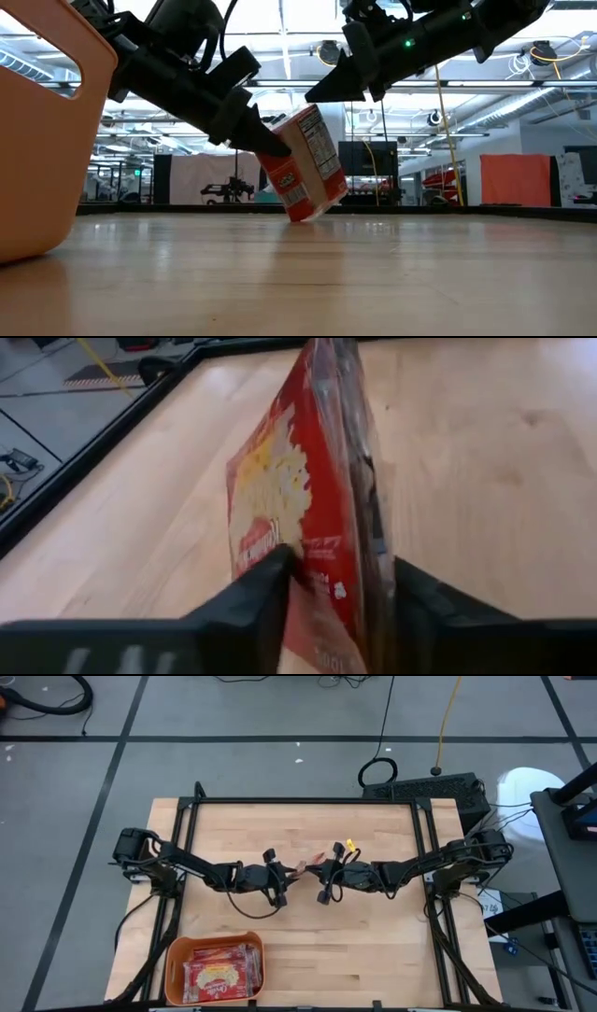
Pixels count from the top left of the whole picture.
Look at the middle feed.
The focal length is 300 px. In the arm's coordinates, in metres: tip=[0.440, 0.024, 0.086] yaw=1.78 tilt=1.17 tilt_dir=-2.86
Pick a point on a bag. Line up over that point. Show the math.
Bag: pixel (308, 478)
Spot straight below the gripper: (329, 561)
Offset right in the image ≈ -0.002 m
Offset up in the image ≈ 0.008 m
Image right, in the arm's axes = (cos(yaw), sin(yaw)) = (cos(1.78), sin(1.78)) = (-0.208, 0.978)
Image up, in the arm's axes = (-sin(yaw), cos(yaw)) = (-0.978, -0.208)
Move = offset right * image right + offset up * image up = -0.002 * (-0.208, 0.978) + 0.008 * (-0.978, -0.208) = (-0.007, -0.004) m
New position = tip + move = (0.440, 0.024) + (-0.007, -0.004) = (0.433, 0.020) m
Length of the move = sqrt((-0.007)^2 + (-0.004)^2) = 0.008 m
Already lined up (within 0.02 m)? 0.008 < 0.02, so yes
